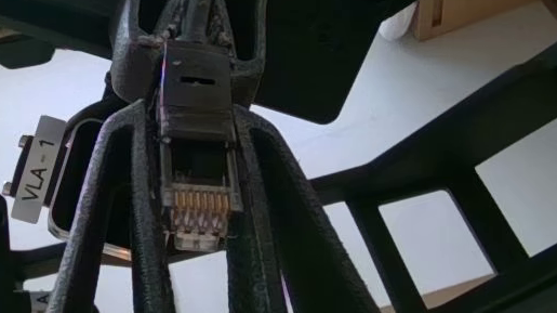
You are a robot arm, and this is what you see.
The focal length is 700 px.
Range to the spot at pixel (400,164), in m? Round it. 0.3 m
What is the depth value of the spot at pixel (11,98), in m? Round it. 2.1 m
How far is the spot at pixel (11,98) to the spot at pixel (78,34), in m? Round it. 2.1 m
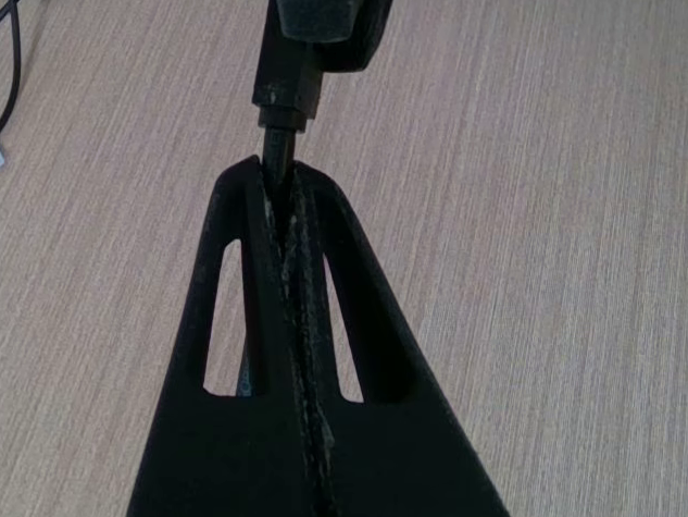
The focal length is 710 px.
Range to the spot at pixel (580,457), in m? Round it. 0.3 m
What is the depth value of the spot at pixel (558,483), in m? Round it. 0.3 m
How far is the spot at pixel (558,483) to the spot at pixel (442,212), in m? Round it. 0.1 m
